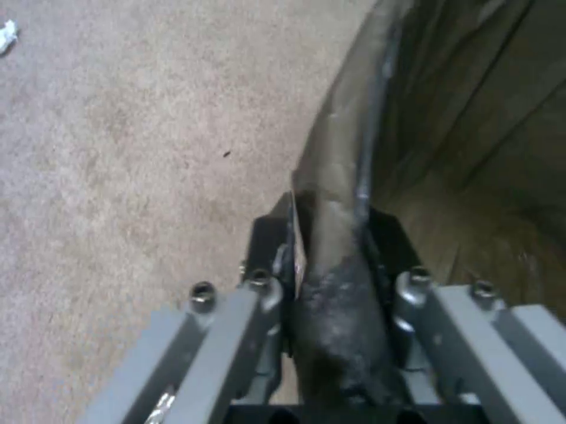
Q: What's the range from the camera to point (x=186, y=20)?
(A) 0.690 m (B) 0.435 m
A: (B)
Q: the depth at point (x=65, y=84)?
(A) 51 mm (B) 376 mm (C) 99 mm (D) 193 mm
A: (B)
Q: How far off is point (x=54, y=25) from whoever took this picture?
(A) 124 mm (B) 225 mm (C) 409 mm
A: (C)
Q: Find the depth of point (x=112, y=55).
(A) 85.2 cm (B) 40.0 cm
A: (B)
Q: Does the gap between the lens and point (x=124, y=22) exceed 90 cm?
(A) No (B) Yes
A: (A)
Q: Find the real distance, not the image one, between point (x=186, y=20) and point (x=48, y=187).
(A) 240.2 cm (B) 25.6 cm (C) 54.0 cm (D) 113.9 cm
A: (B)
